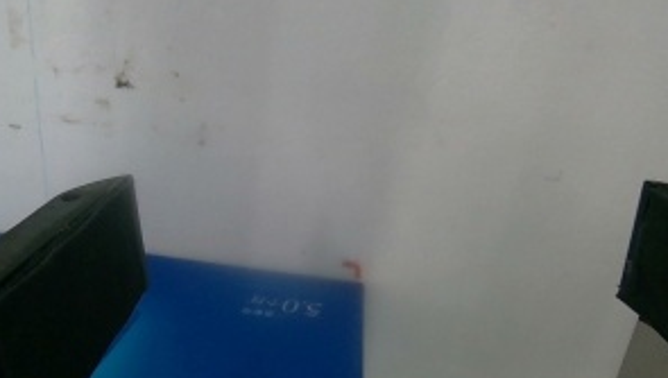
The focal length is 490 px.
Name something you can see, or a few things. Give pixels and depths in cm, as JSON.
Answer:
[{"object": "box", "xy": [227, 358], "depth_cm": 18.3}, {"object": "big white paper sheet", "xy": [363, 75], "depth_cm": 20.7}]

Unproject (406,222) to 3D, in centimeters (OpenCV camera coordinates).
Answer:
(3.4, 1.6, 22.9)

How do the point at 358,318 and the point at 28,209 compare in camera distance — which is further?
the point at 28,209

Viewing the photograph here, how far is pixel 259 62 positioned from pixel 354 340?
12.2 centimetres

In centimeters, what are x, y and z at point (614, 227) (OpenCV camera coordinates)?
(13.0, 1.8, 22.6)

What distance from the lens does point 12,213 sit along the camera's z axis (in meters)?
0.24

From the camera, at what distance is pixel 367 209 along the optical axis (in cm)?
22.8

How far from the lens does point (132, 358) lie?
0.18 m

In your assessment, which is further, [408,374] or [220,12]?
[408,374]

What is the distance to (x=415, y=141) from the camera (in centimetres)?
21.6

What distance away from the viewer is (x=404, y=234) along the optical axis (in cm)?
23.1

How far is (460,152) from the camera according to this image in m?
0.22

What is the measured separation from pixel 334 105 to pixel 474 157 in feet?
0.22

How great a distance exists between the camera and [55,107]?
0.713ft

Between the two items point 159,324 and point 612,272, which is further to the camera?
point 612,272

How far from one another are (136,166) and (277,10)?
96 millimetres

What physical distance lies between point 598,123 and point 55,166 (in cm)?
24.6

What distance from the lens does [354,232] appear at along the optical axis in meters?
0.23
